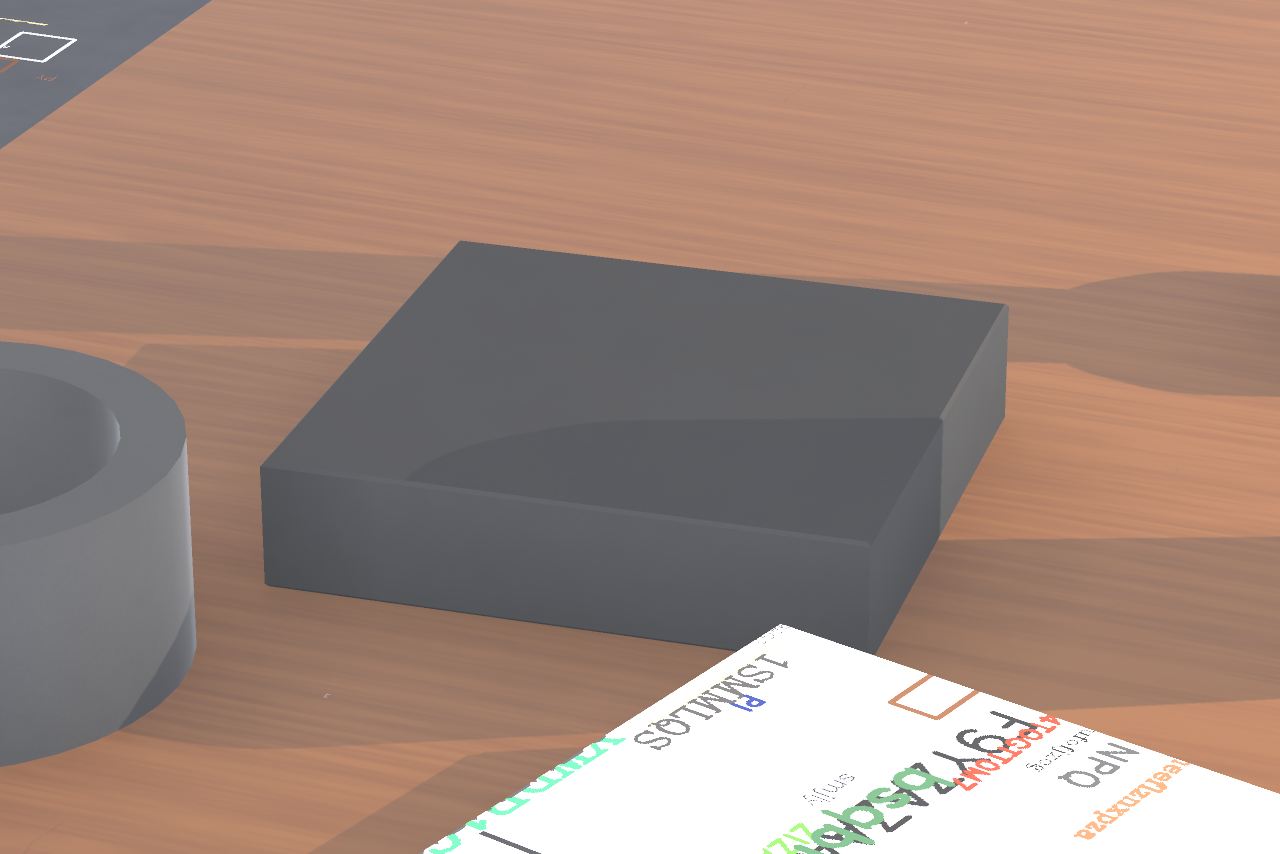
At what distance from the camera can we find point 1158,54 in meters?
1.247

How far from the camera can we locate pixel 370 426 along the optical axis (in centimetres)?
95.5

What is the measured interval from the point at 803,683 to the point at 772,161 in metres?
0.338

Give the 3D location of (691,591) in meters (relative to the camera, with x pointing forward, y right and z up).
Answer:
(0.921, 0.011, -0.034)

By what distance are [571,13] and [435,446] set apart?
1.166 ft

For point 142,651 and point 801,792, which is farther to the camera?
point 142,651

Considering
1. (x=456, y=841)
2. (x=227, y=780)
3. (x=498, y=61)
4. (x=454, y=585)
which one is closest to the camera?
(x=456, y=841)

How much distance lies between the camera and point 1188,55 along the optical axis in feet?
4.089

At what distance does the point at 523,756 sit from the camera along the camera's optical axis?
2.900 ft

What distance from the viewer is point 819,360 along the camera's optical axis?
986mm

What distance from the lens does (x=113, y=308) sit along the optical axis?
1.087 meters

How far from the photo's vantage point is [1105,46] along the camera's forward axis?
1.253 metres

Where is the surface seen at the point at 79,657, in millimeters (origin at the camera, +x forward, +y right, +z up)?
(880, -111, -45)

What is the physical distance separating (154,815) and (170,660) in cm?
5.0

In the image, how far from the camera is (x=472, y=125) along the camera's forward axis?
47.17 inches

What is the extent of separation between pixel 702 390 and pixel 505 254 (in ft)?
0.291

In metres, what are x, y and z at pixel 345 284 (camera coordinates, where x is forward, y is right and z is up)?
(1.100, -0.073, 0.035)

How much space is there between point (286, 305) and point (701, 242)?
0.358 feet

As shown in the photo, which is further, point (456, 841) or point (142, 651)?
point (142, 651)

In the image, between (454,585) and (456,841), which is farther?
(454,585)

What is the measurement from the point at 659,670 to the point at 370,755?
0.068 meters

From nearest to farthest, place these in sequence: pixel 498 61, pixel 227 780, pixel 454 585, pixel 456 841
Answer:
pixel 456 841
pixel 227 780
pixel 454 585
pixel 498 61

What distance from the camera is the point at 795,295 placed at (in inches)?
40.12
